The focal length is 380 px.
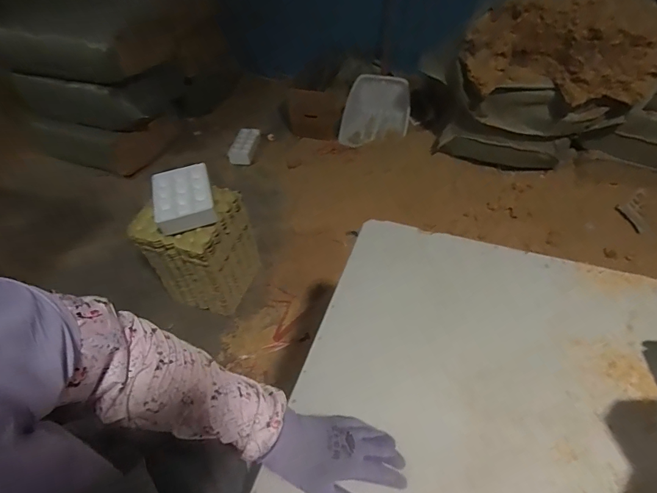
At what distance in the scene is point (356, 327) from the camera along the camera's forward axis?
0.705m

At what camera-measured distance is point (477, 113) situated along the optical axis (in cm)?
187.4

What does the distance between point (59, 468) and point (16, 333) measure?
0.078 metres

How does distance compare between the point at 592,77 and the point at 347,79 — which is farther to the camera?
the point at 347,79

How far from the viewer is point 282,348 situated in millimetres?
1561

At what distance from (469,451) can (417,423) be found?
0.084 meters

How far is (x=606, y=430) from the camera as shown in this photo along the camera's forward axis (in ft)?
1.844

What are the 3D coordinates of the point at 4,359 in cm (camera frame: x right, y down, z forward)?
(-16.3, 5.7, 20.0)

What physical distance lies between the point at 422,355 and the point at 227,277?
996 millimetres

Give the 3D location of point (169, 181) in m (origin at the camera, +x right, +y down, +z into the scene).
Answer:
(-0.554, -0.228, 1.368)

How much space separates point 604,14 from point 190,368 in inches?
70.80

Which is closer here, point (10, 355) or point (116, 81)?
point (10, 355)

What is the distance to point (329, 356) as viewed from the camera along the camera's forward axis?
678mm

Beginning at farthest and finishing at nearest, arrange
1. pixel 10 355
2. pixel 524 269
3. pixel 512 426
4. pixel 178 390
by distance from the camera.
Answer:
pixel 524 269 > pixel 512 426 > pixel 178 390 > pixel 10 355

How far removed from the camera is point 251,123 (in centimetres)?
254.1

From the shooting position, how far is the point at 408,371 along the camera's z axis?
2.171 ft

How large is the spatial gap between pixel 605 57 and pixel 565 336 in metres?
1.320

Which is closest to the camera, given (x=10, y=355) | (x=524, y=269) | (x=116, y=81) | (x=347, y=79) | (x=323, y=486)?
(x=10, y=355)

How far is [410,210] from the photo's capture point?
213.0 cm

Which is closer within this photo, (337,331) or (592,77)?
(337,331)

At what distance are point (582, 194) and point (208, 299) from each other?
186.6 centimetres

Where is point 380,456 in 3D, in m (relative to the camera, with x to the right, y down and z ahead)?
(0.062, 0.248, 0.453)

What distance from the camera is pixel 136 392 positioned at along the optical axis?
36.2 cm
